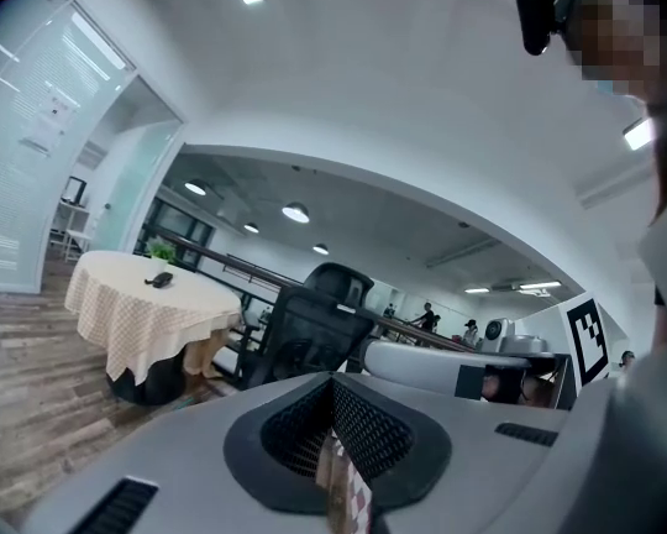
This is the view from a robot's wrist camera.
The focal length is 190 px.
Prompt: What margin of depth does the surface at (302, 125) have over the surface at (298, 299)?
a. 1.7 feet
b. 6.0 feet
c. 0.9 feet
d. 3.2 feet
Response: d

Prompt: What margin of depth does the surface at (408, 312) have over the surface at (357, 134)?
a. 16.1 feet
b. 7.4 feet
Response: a

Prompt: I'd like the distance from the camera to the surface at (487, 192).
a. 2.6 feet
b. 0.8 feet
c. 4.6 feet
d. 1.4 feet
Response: c

